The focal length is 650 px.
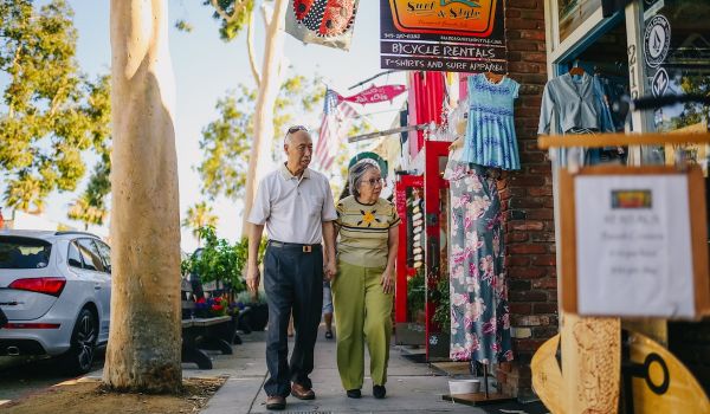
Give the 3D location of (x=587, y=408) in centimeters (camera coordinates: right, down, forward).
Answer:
(100, 87, 279)

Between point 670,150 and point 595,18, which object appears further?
point 595,18

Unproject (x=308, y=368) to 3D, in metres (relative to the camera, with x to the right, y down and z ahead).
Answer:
(-0.40, 1.37, 5.50)

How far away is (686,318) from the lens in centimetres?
211

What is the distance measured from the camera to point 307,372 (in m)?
5.50

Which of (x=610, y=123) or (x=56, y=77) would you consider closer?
(x=610, y=123)

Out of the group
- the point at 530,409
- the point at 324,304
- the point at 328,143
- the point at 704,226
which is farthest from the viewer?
the point at 328,143

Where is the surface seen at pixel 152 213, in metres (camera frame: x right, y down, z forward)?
(-1.78, 0.06, 5.68)

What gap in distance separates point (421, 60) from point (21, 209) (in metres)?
17.6

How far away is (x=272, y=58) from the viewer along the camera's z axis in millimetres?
17078

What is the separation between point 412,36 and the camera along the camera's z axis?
5633 millimetres

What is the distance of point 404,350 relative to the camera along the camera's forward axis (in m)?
9.38

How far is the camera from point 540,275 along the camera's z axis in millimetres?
5500

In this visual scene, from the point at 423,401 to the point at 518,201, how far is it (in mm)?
1848

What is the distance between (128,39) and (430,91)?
22.6 ft

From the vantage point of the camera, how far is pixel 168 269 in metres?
5.76

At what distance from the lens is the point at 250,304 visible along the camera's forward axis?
13.2 m

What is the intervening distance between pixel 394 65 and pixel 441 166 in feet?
7.76

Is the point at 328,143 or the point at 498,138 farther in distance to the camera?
the point at 328,143

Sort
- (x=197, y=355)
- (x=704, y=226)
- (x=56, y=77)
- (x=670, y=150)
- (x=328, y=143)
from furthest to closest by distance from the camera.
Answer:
(x=56, y=77) → (x=328, y=143) → (x=197, y=355) → (x=670, y=150) → (x=704, y=226)

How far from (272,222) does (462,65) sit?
2.12 metres

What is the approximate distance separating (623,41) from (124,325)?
15.8 ft

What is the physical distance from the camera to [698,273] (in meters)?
2.08
